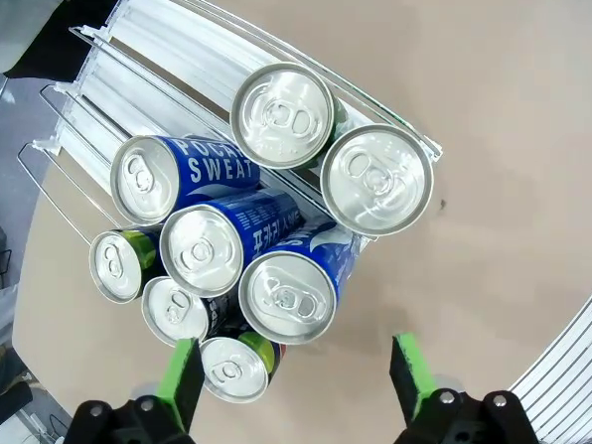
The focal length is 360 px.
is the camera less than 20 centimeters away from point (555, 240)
nope
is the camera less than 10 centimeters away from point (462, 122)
nope
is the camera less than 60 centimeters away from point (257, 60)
yep
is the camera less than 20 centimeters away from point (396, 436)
nope
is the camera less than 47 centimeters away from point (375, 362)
yep
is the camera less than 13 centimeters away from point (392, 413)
nope
